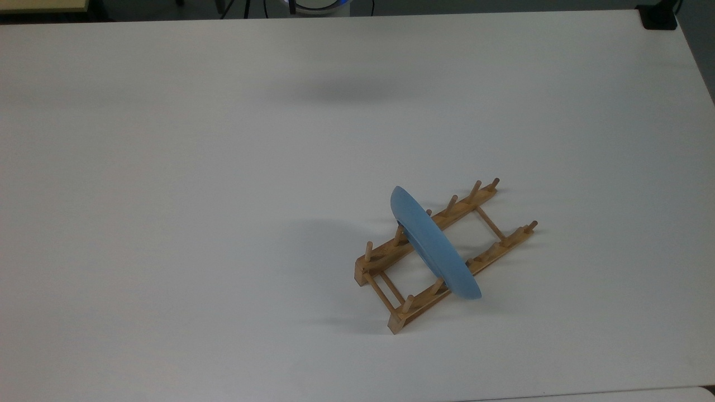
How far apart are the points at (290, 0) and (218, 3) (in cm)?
9.1
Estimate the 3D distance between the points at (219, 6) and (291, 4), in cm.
9.1
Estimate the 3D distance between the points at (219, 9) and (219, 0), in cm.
1.3
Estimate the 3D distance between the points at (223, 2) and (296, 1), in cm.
9.7
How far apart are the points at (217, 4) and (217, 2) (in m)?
0.003
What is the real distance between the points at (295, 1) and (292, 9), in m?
0.010
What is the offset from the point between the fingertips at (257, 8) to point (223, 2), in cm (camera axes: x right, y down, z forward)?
-4.3, -0.6, -0.5
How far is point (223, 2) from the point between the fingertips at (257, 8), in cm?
4.4
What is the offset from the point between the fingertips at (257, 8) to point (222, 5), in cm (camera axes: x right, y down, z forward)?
-4.3, -0.1, -0.9
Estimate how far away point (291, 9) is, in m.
0.639
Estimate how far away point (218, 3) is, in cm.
63.0
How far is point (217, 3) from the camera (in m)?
0.630
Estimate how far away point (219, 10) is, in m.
0.639
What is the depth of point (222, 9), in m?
0.642
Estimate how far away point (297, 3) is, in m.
0.636
